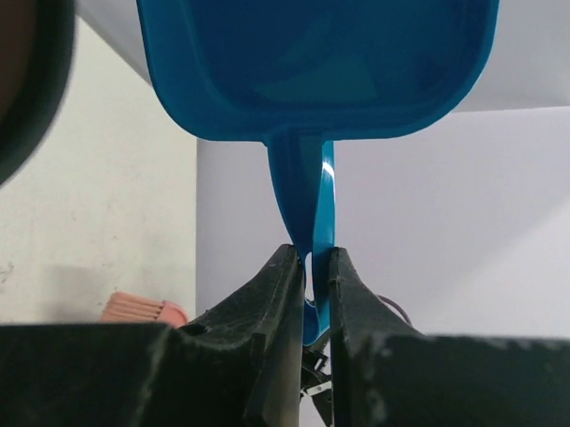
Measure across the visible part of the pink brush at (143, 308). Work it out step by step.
True size ≈ 9.4 cm
Edges: (105, 306), (184, 312)
Apparent size = √((184 - 105)² + (312 - 306)²) = 79 px
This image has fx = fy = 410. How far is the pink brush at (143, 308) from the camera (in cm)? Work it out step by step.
Depth = focal length × true size / apparent size = 410 × 9.4 / 79 = 48.8 cm
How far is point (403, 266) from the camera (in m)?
0.935
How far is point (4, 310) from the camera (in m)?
0.399
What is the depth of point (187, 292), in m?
0.847
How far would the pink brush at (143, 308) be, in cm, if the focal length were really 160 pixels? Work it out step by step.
Depth = focal length × true size / apparent size = 160 × 9.4 / 79 = 19.0 cm
